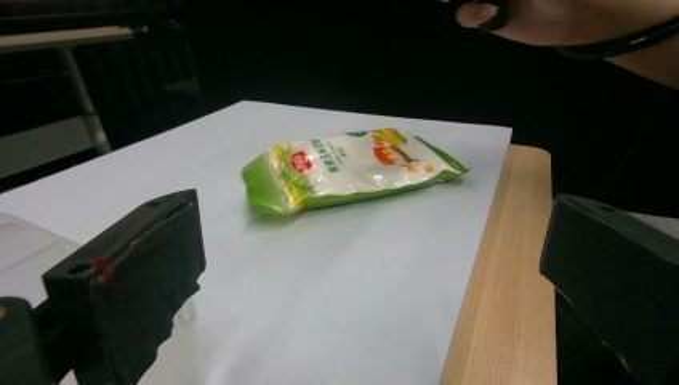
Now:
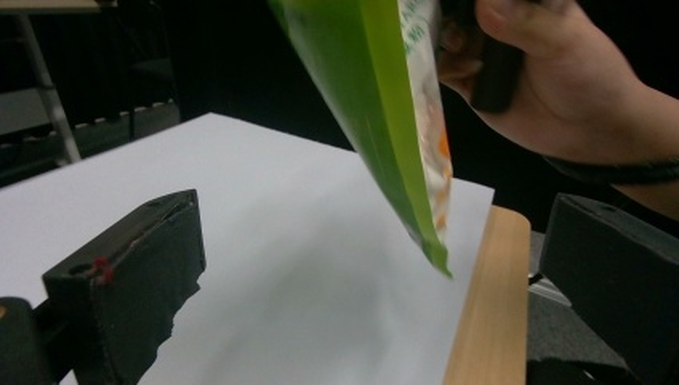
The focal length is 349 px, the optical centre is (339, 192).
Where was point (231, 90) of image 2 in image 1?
[254, 94]
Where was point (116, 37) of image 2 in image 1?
[143, 65]
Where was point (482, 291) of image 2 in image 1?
[508, 202]
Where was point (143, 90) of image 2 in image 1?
[171, 112]
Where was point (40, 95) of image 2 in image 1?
[84, 121]
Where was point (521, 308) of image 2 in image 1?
[545, 211]
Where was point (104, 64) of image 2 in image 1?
[135, 91]
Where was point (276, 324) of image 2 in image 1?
[326, 227]
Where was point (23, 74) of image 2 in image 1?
[68, 109]
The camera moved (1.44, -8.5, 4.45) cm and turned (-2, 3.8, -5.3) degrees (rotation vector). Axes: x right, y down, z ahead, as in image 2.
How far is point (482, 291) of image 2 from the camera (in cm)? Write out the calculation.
Same point in image 1: (508, 202)
Lens distortion: small
Corrected for the turn = (508, 202) rotated by (2, -3.8, 5.3) degrees = (479, 204)
Shift in y = 204 - 291 = -87 px
Pixels from centre = 204 - 192 = 12 px
Depth = (focal length × move down - pixels from centre × move ahead) / shift = (349 × (-8.5) - 12 × 4.45) / (-87) = (-2966.5 - 53.4) / (-87) = -3019.9 / (-87) = 34.7 cm
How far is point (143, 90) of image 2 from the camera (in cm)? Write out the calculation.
Same point in image 1: (171, 112)
Lens distortion: small
Corrected for the turn = (171, 112) rotated by (2, -3.8, 5.3) degrees = (149, 79)
Shift in y = 79 - 90 = -11 px
Pixels from centre = 79 - 192 = -113 px
Depth = (focal length × move down - pixels from centre × move ahead) / shift = (349 × (-8.5) - (-113) × 4.45) / (-11) = (-2966.5 - (-502.85)) / (-11) = -2463.65 / (-11) = 224.0 cm
